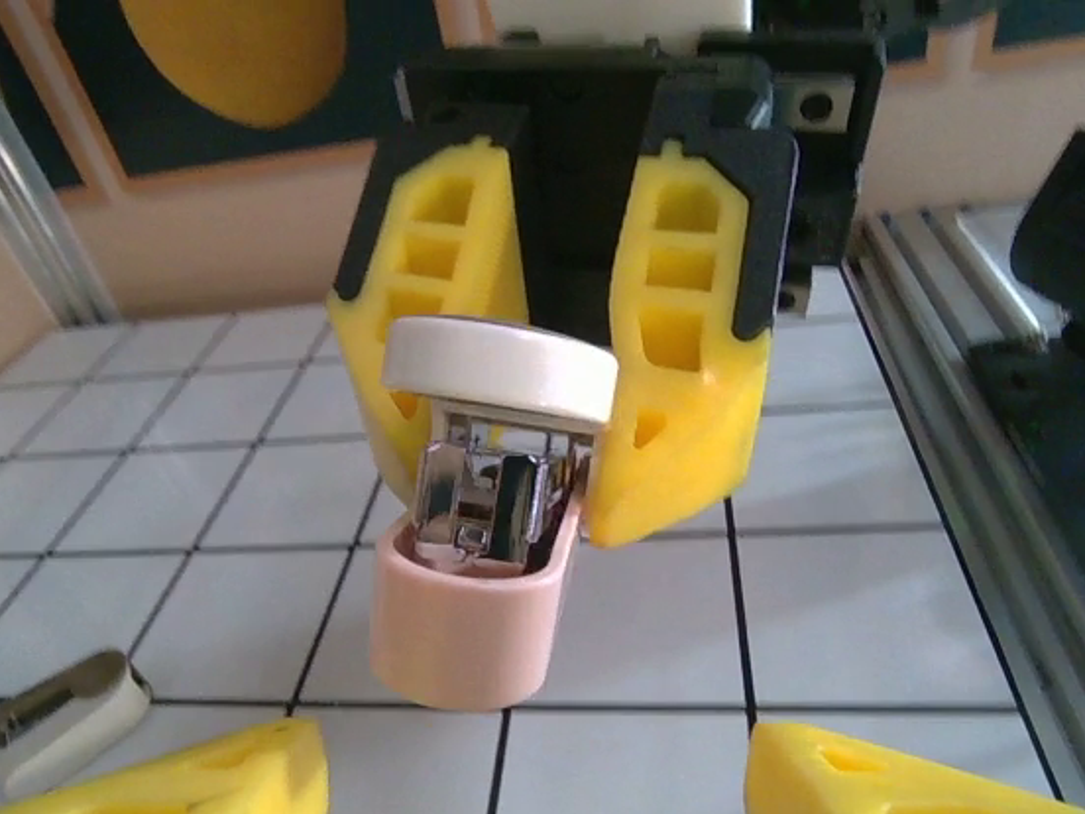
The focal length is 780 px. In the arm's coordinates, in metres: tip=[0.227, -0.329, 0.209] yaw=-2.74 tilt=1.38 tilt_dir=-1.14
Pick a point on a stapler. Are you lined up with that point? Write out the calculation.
Stapler: pixel (498, 374)
Going straight down, the gripper lands at: (534, 759)
Error right in the image ~ 0.004 m
Error up in the image ~ 0.017 m
Image right, in the arm's axes = (cos(yaw), sin(yaw)) = (cos(-2.74), sin(-2.74)) = (-0.920, -0.391)
Image up, in the arm's axes = (-sin(yaw), cos(yaw)) = (0.391, -0.920)
Move = error right * image right + error up * image up = 0.004 * (-0.920, -0.391) + 0.017 * (0.391, -0.920) = (0.003, -0.017) m
Target = tip + move = (0.227, -0.329) + (0.003, -0.017) = (0.230, -0.346) m
Distance to move = sqrt(0.003**2 + (-0.017)**2) = 0.017 m
Lined up (within 0.02 m)? 0.017 < 0.02, so yes
